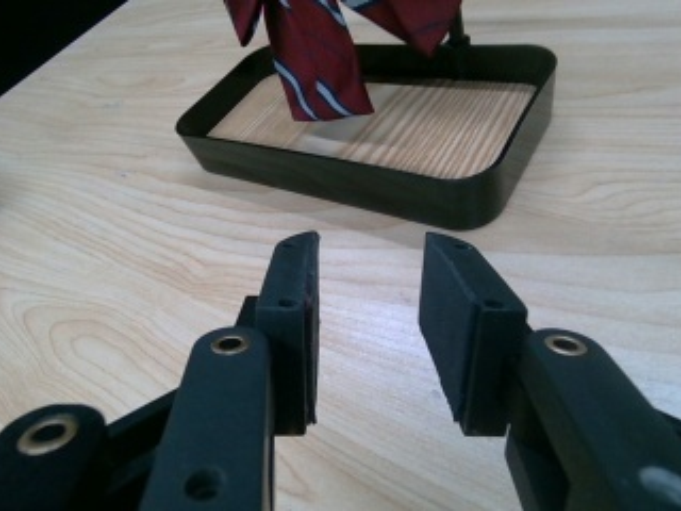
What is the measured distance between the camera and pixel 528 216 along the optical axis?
0.20m

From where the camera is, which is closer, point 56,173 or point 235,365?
point 235,365

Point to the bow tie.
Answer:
(313, 54)

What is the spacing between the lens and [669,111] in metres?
0.21

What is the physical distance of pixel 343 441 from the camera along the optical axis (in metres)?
0.16

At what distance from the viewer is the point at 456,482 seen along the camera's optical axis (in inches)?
5.60

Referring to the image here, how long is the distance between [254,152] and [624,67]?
195mm

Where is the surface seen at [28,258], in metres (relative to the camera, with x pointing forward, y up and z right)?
(0.291, -0.002, -0.199)

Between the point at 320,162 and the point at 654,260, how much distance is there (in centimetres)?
13.9

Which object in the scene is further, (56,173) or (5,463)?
(56,173)

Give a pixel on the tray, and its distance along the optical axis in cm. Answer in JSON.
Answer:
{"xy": [362, 186], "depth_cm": 21.2}

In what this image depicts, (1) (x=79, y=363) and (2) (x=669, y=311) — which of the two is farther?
(1) (x=79, y=363)

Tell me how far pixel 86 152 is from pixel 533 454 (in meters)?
0.39

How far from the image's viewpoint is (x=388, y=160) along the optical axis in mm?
231

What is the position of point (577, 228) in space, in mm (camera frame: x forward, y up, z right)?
(185, 11, 94)

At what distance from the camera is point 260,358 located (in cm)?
6.7

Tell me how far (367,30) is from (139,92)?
0.686 ft

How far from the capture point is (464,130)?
0.747 ft

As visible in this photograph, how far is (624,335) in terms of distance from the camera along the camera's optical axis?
6.07 inches
